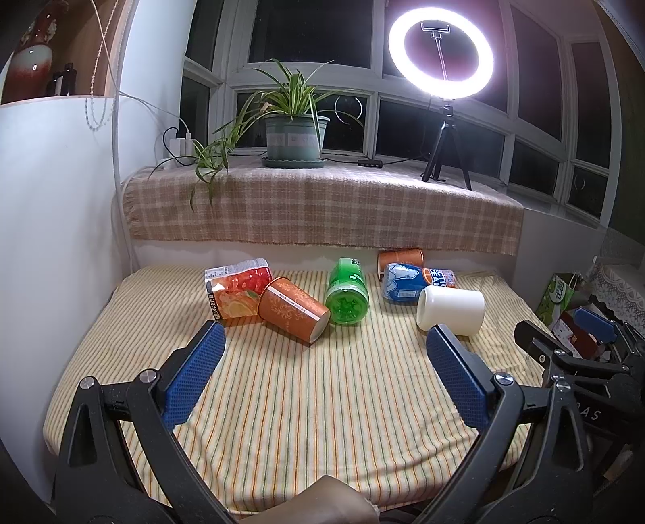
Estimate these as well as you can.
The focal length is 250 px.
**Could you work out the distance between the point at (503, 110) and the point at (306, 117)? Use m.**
1.419

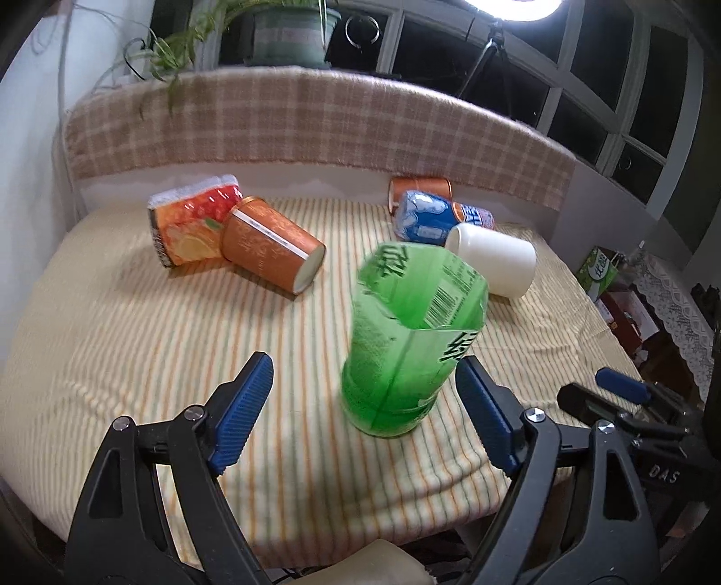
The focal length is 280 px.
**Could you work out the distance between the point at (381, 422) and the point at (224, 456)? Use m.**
0.110

